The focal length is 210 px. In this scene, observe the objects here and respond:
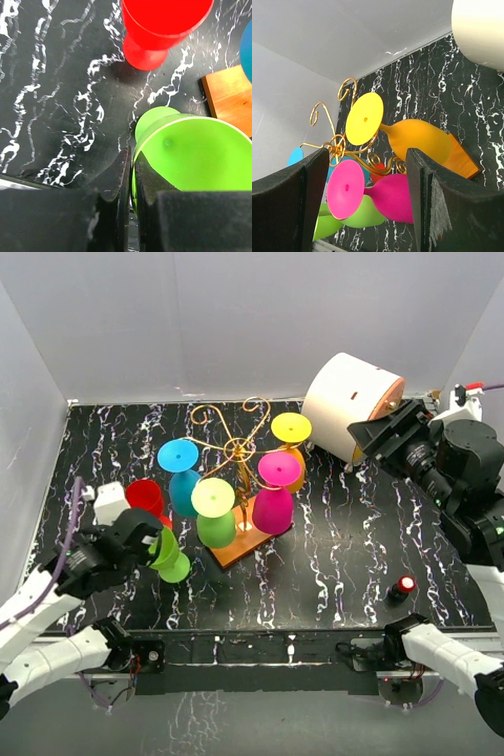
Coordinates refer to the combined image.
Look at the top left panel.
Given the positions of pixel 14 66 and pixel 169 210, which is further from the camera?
pixel 14 66

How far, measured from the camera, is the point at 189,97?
1.124 ft

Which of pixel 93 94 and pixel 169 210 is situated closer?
pixel 169 210

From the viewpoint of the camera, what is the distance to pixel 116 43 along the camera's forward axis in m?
0.33

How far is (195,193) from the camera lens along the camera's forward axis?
0.03 meters

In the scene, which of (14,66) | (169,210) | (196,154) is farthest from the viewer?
(14,66)

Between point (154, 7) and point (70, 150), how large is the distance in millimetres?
240

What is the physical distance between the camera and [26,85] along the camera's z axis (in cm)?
33.0

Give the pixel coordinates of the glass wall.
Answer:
(197, 152)

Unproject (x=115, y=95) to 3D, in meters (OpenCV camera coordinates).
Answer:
(-0.016, -0.050, 0.337)

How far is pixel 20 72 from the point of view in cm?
32.9

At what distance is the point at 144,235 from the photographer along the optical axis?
6.1cm

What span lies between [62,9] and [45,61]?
0.284 ft

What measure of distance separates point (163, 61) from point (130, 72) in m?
0.06

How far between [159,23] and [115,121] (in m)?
0.16

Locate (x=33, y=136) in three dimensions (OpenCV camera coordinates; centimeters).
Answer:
(-14.7, 1.6, 33.4)

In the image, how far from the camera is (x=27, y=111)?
0.33 m

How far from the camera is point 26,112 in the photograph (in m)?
0.33
